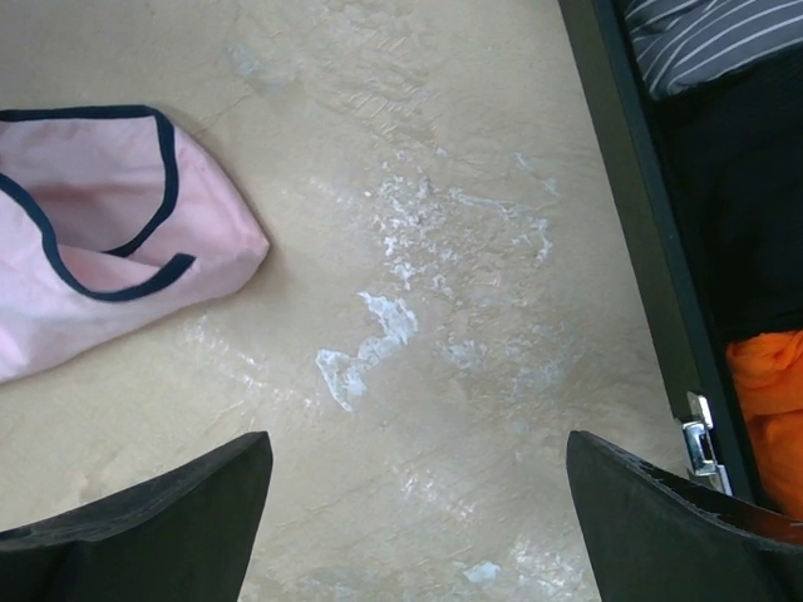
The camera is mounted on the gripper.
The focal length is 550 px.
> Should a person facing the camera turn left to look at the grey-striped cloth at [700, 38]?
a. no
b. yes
b
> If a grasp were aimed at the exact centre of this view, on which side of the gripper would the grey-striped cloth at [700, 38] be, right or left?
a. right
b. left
a
